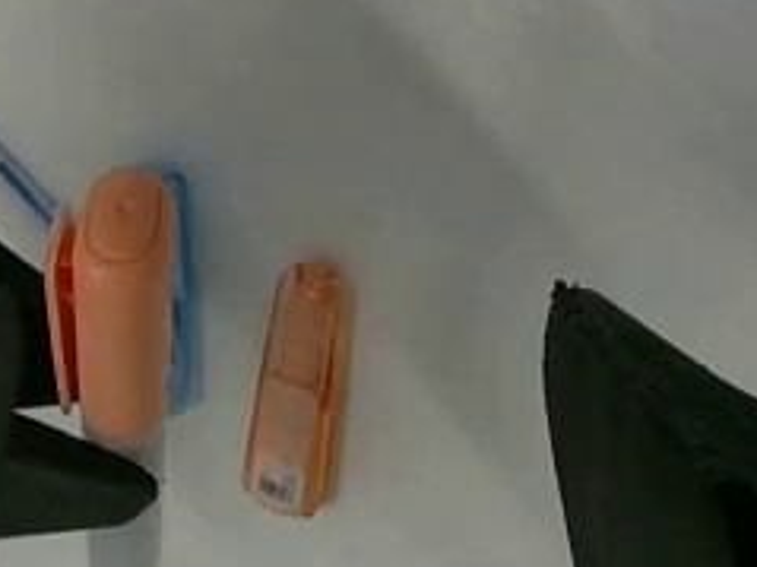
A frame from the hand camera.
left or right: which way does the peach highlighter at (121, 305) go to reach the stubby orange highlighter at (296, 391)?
right

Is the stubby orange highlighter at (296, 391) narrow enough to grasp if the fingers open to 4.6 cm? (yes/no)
yes

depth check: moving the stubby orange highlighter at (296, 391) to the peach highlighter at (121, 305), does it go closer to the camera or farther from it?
closer

